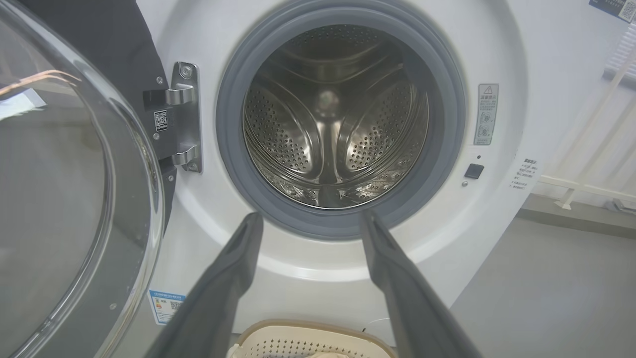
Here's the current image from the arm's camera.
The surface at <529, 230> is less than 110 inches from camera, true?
Yep.
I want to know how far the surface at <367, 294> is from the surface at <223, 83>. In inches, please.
Taking depth into account, the surface at <367, 294> and the surface at <223, 83> are 16.6 inches apart.
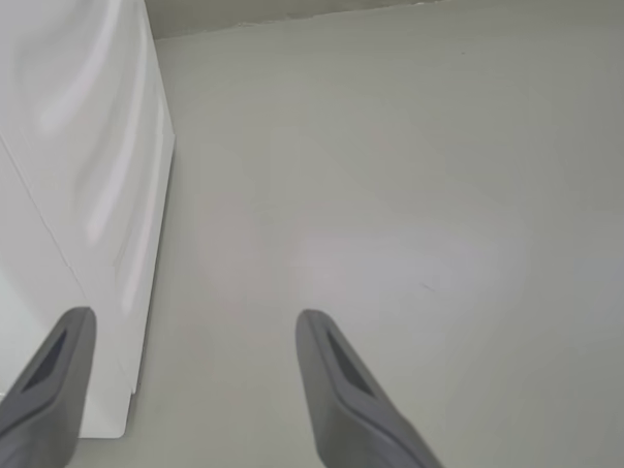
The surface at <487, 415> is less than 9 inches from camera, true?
Nope.
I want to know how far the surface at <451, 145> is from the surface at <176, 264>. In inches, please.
Taking depth into account, the surface at <451, 145> and the surface at <176, 264> are 15.0 inches apart.
